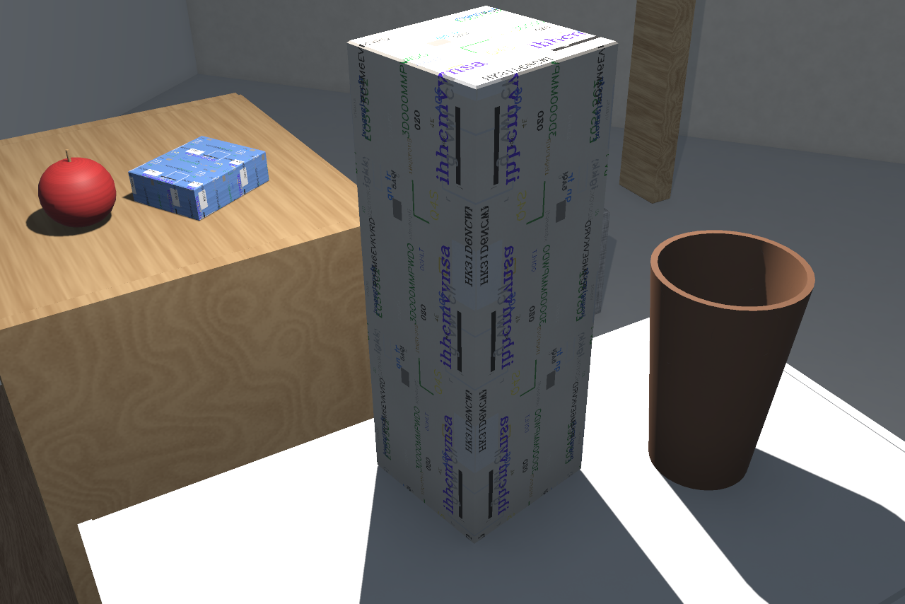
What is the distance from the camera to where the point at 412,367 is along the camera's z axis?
386mm

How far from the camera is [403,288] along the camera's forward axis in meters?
0.369

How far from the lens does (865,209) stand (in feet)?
11.686

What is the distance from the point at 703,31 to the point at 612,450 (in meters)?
3.834

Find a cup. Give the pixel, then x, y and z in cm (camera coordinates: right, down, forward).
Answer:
(718,349), at (11.0, 2.0, 37.8)

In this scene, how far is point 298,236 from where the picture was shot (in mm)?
742

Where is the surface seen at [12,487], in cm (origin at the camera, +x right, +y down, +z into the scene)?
(-64.2, 27.1, 133.6)

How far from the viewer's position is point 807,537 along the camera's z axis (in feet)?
1.329

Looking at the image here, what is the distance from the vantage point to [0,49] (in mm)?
3753

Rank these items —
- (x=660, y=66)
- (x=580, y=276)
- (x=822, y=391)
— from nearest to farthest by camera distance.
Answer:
(x=580, y=276), (x=822, y=391), (x=660, y=66)

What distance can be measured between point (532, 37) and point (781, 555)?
0.243m

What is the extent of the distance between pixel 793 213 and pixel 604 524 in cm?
340.0

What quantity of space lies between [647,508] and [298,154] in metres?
0.572

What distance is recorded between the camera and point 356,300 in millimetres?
790

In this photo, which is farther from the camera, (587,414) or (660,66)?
(660,66)

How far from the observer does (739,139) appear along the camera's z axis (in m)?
4.123

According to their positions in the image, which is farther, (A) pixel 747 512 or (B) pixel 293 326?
(B) pixel 293 326

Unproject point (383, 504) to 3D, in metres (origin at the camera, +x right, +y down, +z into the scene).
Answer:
(-0.032, 0.094, 0.424)
